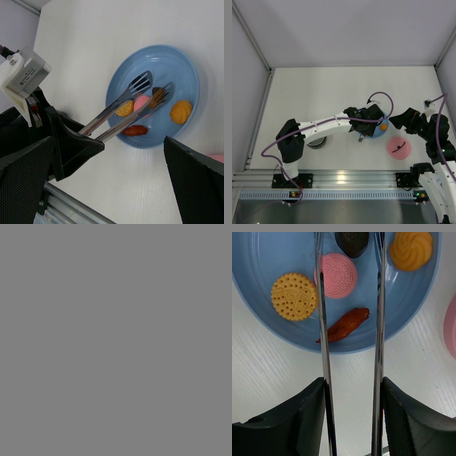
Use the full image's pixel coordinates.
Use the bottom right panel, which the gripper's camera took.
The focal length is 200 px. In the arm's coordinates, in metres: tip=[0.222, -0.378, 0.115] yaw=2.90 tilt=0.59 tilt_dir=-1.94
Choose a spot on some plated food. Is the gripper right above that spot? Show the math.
Plated food: pixel (336, 275)
Going straight down, the gripper lands at: (347, 355)
Gap right in the image ~ -0.009 m
Gap up in the image ~ 0.081 m
Image right, in the arm's axes = (cos(yaw), sin(yaw)) = (cos(2.90), sin(2.90)) = (-0.971, 0.239)
Image up, in the arm's axes = (-sin(yaw), cos(yaw)) = (-0.239, -0.971)
Move = gap right * image right + gap up * image up = -0.009 * (-0.971, 0.239) + 0.081 * (-0.239, -0.971) = (-0.011, -0.081) m
Target = tip + move = (0.222, -0.378) + (-0.011, -0.081) = (0.211, -0.459) m
Length of the move = sqrt((-0.011)**2 + (-0.081)**2) = 0.082 m
Lined up (within 0.02 m)? 0.082 >= 0.02, so no
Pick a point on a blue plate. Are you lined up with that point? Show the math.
Blue plate: pixel (250, 258)
Going straight down, the gripper lands at: (347, 355)
Gap right in the image ~ -0.093 m
Gap up in the image ~ 0.099 m
Image right, in the arm's axes = (cos(yaw), sin(yaw)) = (cos(2.90), sin(2.90)) = (-0.971, 0.239)
Image up, in the arm's axes = (-sin(yaw), cos(yaw)) = (-0.239, -0.971)
Move = gap right * image right + gap up * image up = -0.093 * (-0.971, 0.239) + 0.099 * (-0.239, -0.971) = (0.067, -0.118) m
Target = tip + move = (0.222, -0.378) + (0.067, -0.118) = (0.289, -0.496) m
Length of the move = sqrt(0.067**2 + (-0.118)**2) = 0.136 m
Lined up (within 0.02 m)? 0.136 >= 0.02, so no
